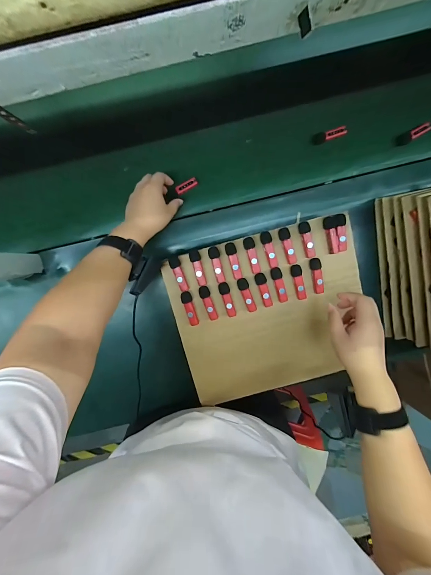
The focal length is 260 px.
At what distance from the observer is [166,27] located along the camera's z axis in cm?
10.9

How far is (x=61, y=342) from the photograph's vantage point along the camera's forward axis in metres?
0.282

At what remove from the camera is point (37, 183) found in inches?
19.87

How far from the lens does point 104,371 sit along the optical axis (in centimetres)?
57.7

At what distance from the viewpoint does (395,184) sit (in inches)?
21.15

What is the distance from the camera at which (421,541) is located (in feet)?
0.988

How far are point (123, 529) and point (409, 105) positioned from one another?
2.559 ft

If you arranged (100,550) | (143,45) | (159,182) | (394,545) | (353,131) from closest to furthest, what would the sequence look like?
(143,45) → (100,550) → (394,545) → (159,182) → (353,131)

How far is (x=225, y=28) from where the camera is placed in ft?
0.383

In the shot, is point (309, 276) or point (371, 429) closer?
point (371, 429)

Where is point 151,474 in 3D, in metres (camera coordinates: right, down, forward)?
(-0.057, 0.168, 0.236)

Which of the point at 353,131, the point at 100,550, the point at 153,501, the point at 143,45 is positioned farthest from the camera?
the point at 353,131

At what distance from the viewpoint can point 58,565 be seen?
15.4 cm

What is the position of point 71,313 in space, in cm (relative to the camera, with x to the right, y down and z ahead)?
(-16.2, 3.0, 29.7)

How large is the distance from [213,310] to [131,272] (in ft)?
0.524

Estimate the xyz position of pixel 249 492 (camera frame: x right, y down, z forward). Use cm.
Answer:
(3.2, 19.6, 25.1)

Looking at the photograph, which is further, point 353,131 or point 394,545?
point 353,131

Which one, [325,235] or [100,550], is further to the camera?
[325,235]

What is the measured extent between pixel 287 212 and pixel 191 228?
197 millimetres

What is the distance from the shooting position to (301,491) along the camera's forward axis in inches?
11.16

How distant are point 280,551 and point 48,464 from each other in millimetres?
195

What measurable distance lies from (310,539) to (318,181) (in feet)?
1.818

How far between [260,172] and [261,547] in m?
0.564
